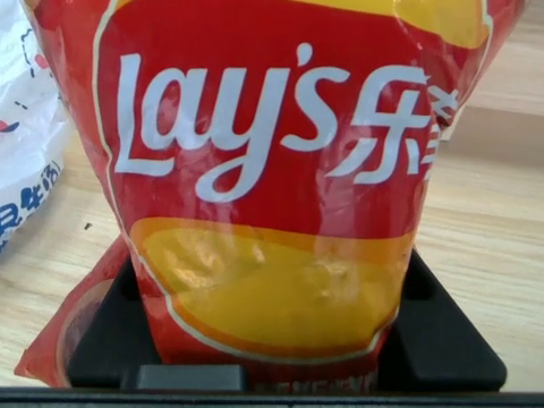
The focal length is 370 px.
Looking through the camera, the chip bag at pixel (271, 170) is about 5 cm away.
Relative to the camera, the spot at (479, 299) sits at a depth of 25 cm.
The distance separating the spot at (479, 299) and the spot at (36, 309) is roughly 27 cm.
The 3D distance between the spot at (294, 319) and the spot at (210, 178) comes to 3 cm.
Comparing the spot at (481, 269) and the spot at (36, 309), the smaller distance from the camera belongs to the spot at (36, 309).
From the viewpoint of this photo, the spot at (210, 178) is 5 cm away.
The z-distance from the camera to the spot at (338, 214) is 6 cm.
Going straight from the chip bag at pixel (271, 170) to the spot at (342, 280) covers 2 cm.
